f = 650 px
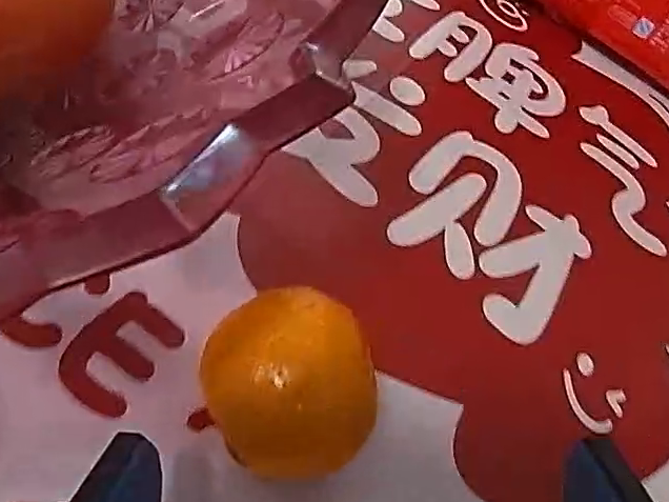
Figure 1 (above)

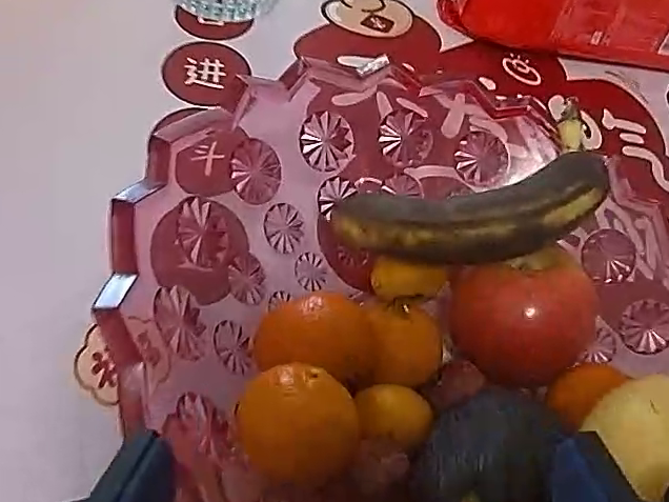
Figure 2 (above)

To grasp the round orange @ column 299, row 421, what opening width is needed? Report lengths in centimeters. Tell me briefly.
About 3.9 cm across.
